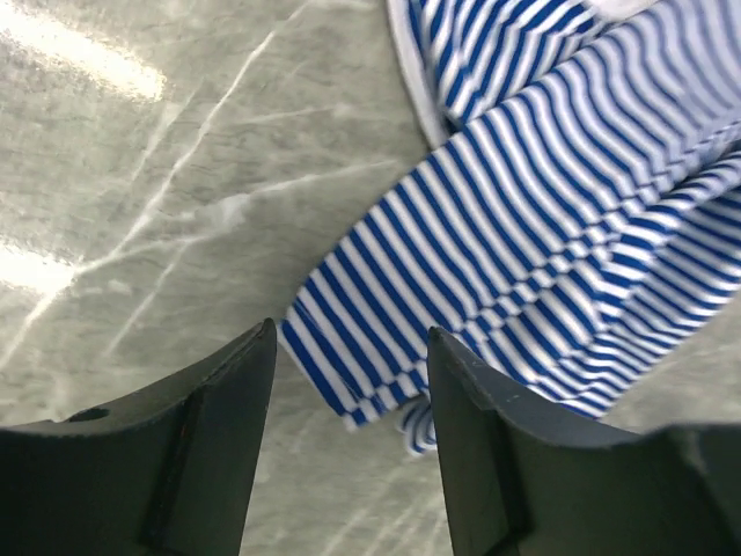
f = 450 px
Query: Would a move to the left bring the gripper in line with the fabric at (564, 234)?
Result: no
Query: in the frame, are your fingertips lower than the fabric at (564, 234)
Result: yes
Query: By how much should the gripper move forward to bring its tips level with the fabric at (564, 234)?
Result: approximately 70 mm
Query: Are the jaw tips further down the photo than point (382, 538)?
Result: no
